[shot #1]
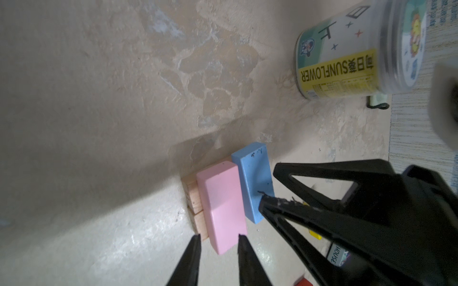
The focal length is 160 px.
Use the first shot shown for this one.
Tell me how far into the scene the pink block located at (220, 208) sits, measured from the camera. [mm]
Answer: 117
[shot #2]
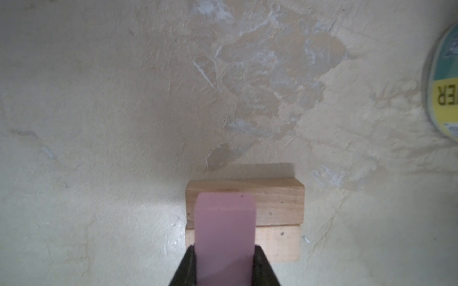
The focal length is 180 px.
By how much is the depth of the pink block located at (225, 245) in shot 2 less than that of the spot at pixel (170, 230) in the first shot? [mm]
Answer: 47
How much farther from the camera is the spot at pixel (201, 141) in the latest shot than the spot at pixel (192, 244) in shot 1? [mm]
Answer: 39
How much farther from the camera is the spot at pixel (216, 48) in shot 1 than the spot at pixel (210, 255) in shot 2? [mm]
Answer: 51
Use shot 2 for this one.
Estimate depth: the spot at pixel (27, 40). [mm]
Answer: 104
